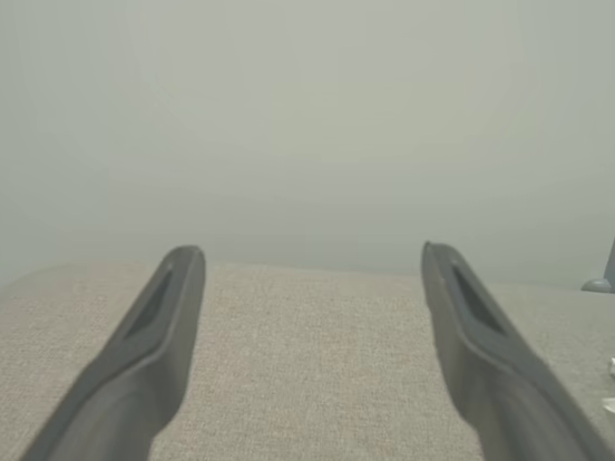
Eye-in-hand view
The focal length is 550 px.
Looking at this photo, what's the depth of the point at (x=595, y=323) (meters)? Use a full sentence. The point at (x=595, y=323) is at a depth of 0.422 meters.
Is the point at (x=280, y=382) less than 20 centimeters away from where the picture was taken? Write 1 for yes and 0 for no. 0
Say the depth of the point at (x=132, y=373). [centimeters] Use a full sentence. From the lens, the point at (x=132, y=373) is about 7.5 centimeters away.
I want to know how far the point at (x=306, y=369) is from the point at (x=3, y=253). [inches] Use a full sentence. The segment joining the point at (x=306, y=369) and the point at (x=3, y=253) has a length of 25.7 inches.
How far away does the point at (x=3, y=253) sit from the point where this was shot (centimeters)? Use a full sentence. In camera coordinates, the point at (x=3, y=253) has a depth of 82.0 centimeters.
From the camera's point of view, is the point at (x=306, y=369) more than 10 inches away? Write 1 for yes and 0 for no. 1
